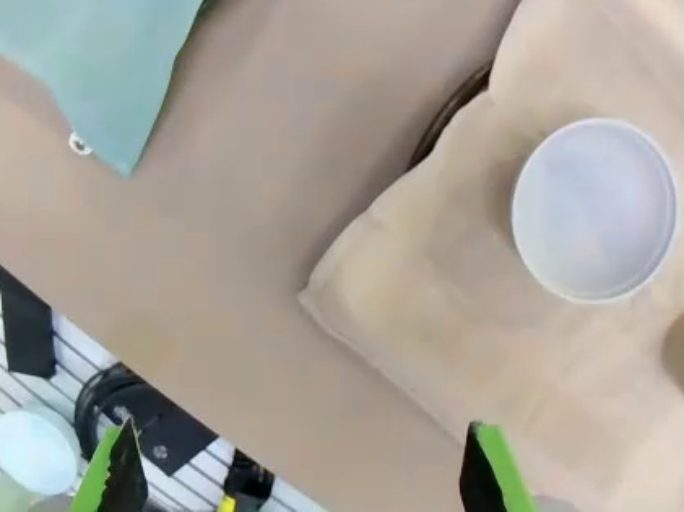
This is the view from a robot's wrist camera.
What's the camera's distance to the spot at (12, 480)? Roughly is fine. About 61 cm.
Estimate the real-world distance between the spot at (80, 286) and the spot at (413, 498). Roughly is fine. About 32 cm.
Checking: how far is the spot at (285, 368) from my camera right now? Roughly is fine. About 44 cm.
Guess how far the spot at (413, 498) is from the lens. Roughly is fine. About 46 cm.
What's the distance to the spot at (109, 262) from the camera position? Roughly is fine. About 42 cm.
Compute the norm of the vector from the spot at (462, 348) to the spot at (12, 480). Roughly is fine. About 57 cm.
